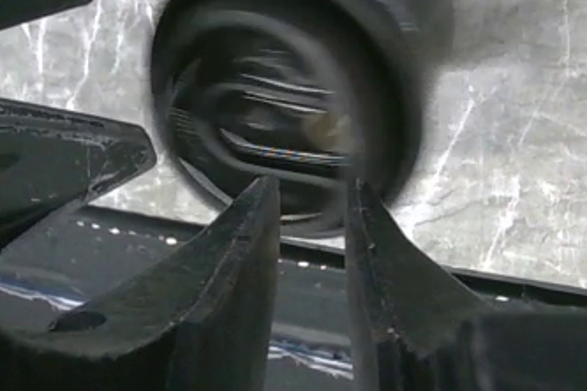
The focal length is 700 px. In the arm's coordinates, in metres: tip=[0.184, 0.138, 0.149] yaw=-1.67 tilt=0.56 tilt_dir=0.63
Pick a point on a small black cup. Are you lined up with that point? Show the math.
Small black cup: at (295, 57)
Spot straight below the gripper: (368, 123)
Error right in the picture ≈ -0.020 m
Error up in the picture ≈ 0.016 m
Picture right, in the arm's axes = (cos(yaw), sin(yaw)) = (cos(-1.67), sin(-1.67)) = (-0.099, -0.995)
Picture up, in the arm's axes = (-sin(yaw), cos(yaw)) = (0.995, -0.099)
Move = error right · picture right + error up · picture up = -0.020 · (-0.099, -0.995) + 0.016 · (0.995, -0.099) = (0.018, 0.018) m
Target = tip + move = (0.184, 0.138) + (0.018, 0.018) = (0.202, 0.156) m
Length of the move = √(0.018² + 0.018²) = 0.025 m
Lined up (within 0.02 m)? 0.025 ≥ 0.02, so no
